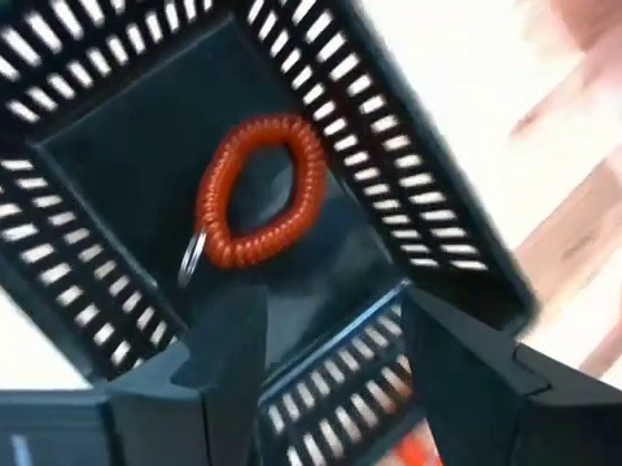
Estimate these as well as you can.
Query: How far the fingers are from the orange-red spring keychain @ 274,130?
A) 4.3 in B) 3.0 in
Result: B) 3.0 in
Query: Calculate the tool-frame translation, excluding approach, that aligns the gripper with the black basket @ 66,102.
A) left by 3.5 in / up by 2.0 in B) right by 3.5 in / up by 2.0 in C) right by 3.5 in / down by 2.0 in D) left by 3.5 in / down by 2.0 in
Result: A) left by 3.5 in / up by 2.0 in
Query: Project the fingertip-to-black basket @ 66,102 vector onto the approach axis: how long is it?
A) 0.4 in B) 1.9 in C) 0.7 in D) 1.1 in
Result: B) 1.9 in
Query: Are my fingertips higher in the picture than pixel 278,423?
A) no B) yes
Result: B) yes
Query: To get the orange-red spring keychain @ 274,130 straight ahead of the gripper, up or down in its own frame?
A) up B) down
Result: A) up
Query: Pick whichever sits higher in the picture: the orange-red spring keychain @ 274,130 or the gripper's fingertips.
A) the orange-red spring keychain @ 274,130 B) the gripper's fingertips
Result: A) the orange-red spring keychain @ 274,130
